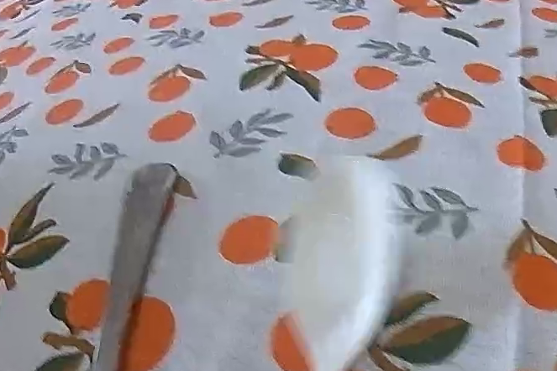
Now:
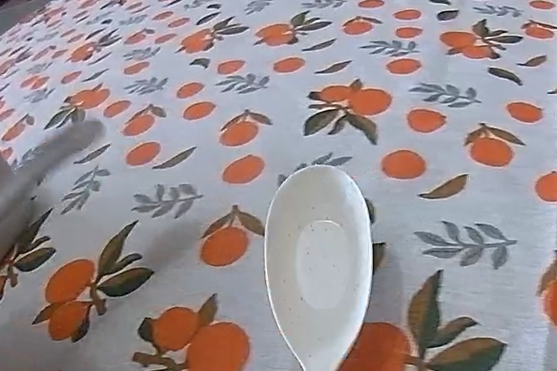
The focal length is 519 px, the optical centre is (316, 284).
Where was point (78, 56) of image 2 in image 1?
[6, 15]
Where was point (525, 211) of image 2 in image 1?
[487, 177]
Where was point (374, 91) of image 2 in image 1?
[318, 46]
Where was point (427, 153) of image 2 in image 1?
[376, 111]
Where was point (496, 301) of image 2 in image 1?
[458, 275]
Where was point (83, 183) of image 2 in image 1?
out of view
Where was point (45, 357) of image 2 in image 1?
out of view
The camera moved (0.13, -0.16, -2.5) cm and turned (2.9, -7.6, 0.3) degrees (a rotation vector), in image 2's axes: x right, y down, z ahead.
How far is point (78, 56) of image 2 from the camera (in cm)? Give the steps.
Same point in image 1: (6, 15)
Lens distortion: too large to triangulate
Depth by eye ≈ 41.5 cm
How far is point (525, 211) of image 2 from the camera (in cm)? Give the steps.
Same point in image 1: (487, 177)
Lens distortion: too large to triangulate
Depth by eye ≈ 20.0 cm
